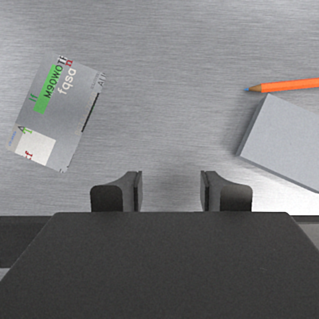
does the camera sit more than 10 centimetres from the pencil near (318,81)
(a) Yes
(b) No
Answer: (a) Yes
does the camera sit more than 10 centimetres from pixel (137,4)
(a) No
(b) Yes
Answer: (b) Yes
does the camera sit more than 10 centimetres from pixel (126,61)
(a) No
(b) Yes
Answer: (b) Yes
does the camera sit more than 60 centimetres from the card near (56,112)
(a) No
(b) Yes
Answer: (a) No
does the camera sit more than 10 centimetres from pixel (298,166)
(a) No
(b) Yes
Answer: (b) Yes
